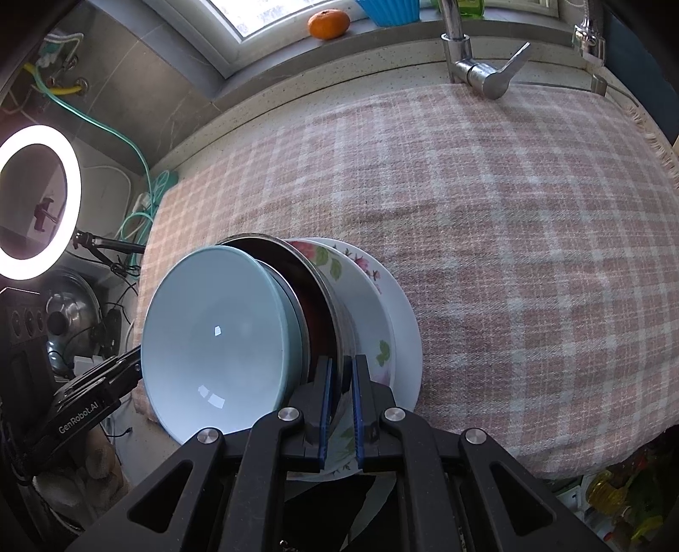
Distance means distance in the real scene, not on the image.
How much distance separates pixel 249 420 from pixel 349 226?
183 millimetres

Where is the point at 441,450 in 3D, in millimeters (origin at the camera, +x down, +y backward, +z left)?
(47, -65, -30)

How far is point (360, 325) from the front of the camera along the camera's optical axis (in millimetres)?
164

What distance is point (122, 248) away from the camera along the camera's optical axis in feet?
1.27

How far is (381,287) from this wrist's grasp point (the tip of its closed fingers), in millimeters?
74

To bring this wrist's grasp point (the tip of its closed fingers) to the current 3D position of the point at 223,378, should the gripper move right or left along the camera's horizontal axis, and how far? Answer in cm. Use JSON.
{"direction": "left", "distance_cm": 6.6}

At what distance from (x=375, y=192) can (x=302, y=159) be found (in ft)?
0.39

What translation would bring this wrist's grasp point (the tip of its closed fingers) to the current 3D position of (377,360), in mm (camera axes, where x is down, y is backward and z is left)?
(3, -25, -21)

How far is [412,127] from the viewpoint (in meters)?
0.24

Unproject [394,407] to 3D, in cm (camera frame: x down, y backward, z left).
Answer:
(4.0, -8.6, -1.9)

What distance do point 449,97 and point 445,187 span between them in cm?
15.4

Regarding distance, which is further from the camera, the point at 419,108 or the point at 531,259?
the point at 419,108

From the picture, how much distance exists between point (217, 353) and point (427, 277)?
16.3cm

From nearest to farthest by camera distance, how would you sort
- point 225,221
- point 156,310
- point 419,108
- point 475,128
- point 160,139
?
1. point 156,310
2. point 475,128
3. point 419,108
4. point 225,221
5. point 160,139

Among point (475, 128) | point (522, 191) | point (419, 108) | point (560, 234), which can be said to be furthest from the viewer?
point (419, 108)

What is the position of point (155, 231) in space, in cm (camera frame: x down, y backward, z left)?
(-12.4, -40.4, 35.9)

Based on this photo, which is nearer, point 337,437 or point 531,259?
point 337,437

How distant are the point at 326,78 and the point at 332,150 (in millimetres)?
242

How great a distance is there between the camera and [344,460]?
0.465 feet

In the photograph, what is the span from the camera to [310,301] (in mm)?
129

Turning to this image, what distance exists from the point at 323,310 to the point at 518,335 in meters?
0.15

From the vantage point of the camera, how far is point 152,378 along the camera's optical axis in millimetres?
125

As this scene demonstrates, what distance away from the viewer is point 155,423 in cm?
33.4

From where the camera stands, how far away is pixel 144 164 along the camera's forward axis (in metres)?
0.39

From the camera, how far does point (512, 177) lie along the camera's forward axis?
0.622 feet

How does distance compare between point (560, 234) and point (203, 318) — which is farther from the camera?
point (560, 234)

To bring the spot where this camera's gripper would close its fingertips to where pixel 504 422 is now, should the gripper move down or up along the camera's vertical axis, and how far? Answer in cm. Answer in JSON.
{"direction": "down", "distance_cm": 6.0}
